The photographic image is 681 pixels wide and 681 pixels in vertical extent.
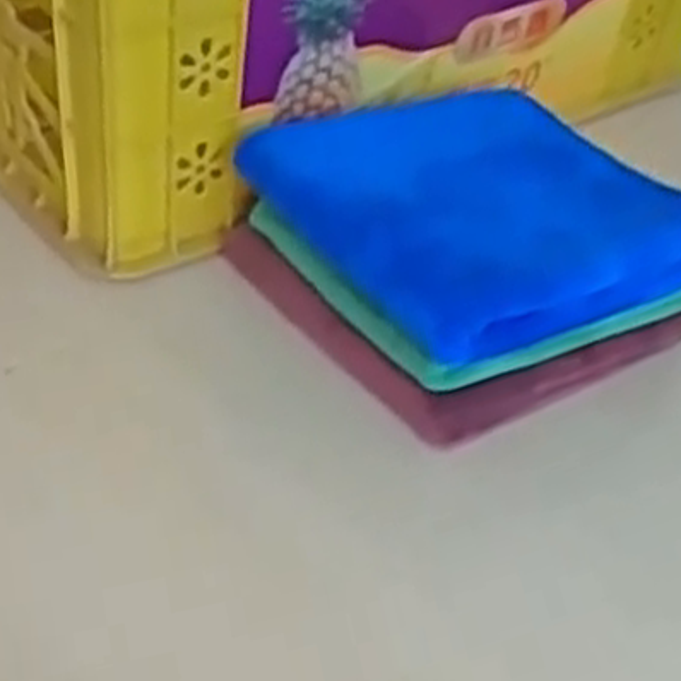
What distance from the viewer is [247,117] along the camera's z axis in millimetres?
700

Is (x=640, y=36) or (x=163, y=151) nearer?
(x=163, y=151)

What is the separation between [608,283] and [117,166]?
253mm

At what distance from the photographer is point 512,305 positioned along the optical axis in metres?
0.586

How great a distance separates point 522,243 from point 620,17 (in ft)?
1.197

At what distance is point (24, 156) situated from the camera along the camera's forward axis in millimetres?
750

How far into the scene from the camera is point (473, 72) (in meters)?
0.793

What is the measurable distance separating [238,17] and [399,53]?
0.386 ft

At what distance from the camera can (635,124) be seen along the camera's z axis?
3.098ft

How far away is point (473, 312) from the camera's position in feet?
1.883

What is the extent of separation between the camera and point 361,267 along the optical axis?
1.949 ft

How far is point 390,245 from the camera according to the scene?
60.2 cm

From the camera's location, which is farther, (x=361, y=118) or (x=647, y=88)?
(x=647, y=88)

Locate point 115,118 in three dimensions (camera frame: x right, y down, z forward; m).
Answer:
(-0.114, -0.112, 0.667)

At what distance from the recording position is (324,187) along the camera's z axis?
2.074 feet

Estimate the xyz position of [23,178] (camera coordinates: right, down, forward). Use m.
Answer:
(-0.183, -0.094, 0.762)

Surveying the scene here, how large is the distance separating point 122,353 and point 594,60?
0.403 meters

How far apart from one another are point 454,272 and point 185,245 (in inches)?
7.80

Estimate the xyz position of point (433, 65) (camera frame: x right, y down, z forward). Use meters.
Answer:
(0.053, -0.158, 0.768)

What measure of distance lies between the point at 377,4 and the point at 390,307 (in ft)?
0.704
